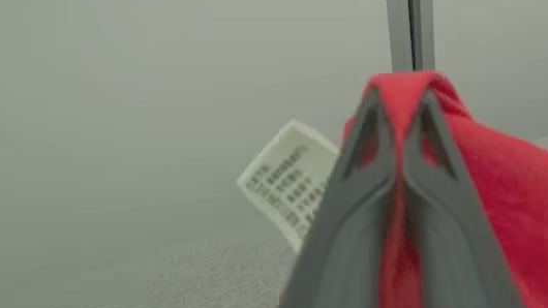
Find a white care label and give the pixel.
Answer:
[289,180]

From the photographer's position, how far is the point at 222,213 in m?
0.704

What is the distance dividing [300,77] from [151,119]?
6.85 inches

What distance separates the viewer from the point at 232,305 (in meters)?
0.327

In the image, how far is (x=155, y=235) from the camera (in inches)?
27.77

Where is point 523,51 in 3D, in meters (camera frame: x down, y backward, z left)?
(-0.140, -0.654, -0.347)

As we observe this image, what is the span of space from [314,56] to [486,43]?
0.240 meters

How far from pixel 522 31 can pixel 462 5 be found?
105 millimetres

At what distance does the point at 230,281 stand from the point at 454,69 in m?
0.449

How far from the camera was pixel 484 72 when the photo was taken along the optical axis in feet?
2.179

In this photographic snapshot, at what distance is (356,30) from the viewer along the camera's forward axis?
0.613m

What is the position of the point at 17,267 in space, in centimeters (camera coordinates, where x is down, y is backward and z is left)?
(12.6, -70.4, 28.8)

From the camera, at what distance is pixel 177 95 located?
625mm

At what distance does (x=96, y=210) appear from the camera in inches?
26.81

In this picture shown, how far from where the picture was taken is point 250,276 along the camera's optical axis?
0.347 meters
